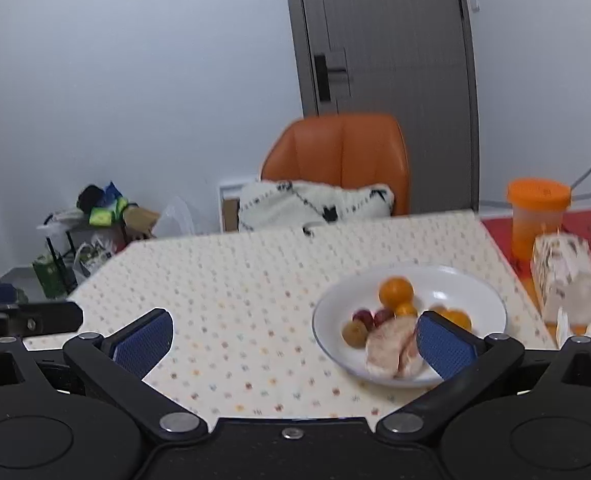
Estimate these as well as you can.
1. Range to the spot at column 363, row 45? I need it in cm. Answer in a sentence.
The spot at column 363, row 45 has a depth from the camera of 165.0 cm.
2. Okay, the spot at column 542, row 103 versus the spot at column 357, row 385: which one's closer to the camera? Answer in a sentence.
Looking at the spot at column 542, row 103 and the spot at column 357, row 385, what sits nearer the lens is the spot at column 357, row 385.
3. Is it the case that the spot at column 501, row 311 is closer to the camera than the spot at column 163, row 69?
yes
